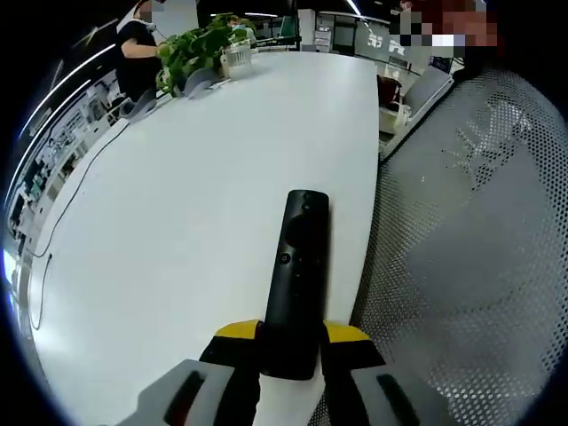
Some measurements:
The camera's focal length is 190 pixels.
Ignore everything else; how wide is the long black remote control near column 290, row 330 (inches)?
My estimate is 1.4 inches.
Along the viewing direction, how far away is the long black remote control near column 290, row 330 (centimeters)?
That's 9.9 centimeters.
